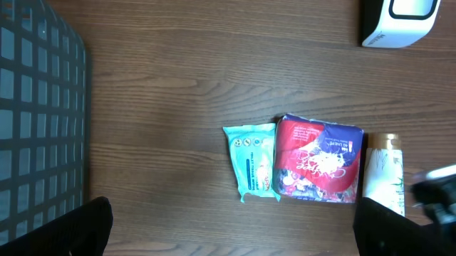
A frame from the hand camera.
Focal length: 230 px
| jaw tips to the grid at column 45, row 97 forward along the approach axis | 17.7 cm |
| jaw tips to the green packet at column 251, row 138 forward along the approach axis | 26.2 cm |
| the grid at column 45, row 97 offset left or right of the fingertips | 20.7 cm to the left |
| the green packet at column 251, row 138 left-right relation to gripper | right |
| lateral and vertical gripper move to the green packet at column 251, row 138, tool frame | 3.6 cm to the right and 10.8 cm down |
